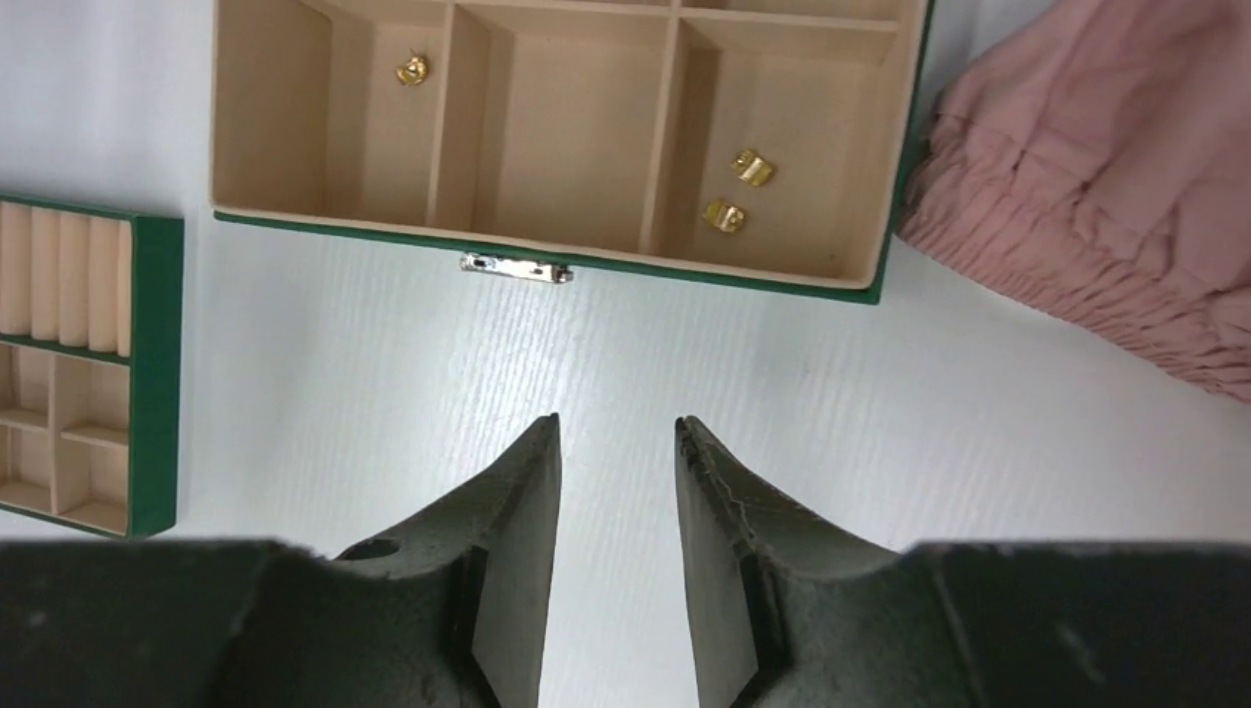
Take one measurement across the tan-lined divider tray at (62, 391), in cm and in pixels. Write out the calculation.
Actual span ≈ 8.0 cm
Edge pixels: (62, 517), (65, 355)
Span in the image = √((65 - 62)² + (517 - 355)²) = 162 px
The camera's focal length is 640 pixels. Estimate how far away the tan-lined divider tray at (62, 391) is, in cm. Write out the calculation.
Distance = focal length · actual span / span in the image = 640 · 8.0 / 162 = 31.6 cm
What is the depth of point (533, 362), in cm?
26.9
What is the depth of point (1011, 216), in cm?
19.6
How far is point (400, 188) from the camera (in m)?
0.268
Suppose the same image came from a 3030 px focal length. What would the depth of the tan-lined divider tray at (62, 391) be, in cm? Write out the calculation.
Distance = focal length · actual span / span in the image = 3030 · 8.0 / 162 = 149.6 cm
